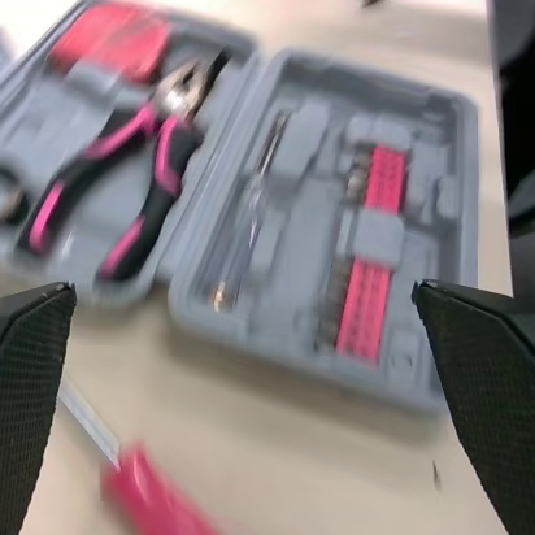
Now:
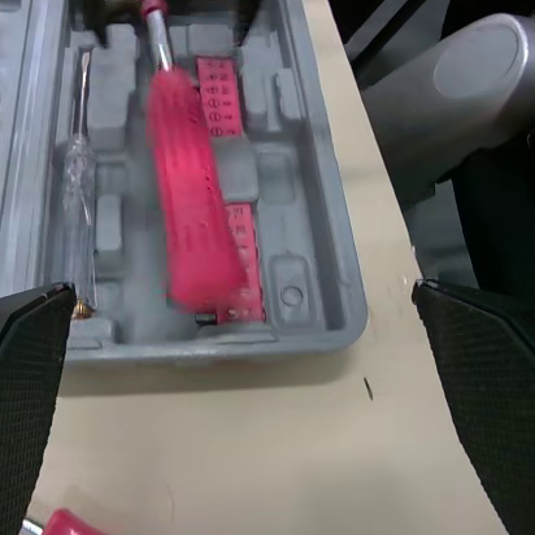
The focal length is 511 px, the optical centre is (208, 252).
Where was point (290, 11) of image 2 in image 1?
[465, 132]
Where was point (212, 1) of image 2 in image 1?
[399, 106]
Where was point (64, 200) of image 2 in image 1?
[236, 218]
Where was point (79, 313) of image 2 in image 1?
[222, 306]
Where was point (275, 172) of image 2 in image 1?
[417, 257]
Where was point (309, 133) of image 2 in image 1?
[458, 231]
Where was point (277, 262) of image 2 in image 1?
[397, 329]
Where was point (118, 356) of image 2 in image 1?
[245, 348]
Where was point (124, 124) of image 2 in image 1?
[299, 176]
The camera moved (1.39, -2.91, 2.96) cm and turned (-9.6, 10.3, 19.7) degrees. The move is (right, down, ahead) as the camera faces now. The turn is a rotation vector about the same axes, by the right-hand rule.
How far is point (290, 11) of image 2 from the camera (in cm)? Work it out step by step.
Same point in image 1: (465, 132)
Lens distortion: small
Corrected for the turn = (465, 132) rotated by (9.6, -10.3, -19.7) degrees = (304, -17)
Parallax in y = -17 - 11 = -28 px
Pixels from centre = -17 - 252 = -269 px
Depth = (focal length * move down - pixels from centre * move ahead) / parallax = (511 * (-2.91) - (-269) * 2.96) / (-28) = (-1487.01 - (-796.24)) / (-28) = -690.77 / (-28) = 24.7 cm
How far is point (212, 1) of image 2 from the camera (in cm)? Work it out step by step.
Same point in image 1: (399, 106)
Lens distortion: small
Corrected for the turn = (399, 106) rotated by (9.6, -10.3, -19.7) degrees = (235, -26)
Parallax in y = -26 - 1 = -27 px
Pixels from centre = -26 - 252 = -278 px
Depth = (focal length * move down - pixels from centre * move ahead) / parallax = (511 * (-2.91) - (-278) * 2.96) / (-27) = (-1487.01 - (-822.88)) / (-27) = -664.13 / (-27) = 24.6 cm
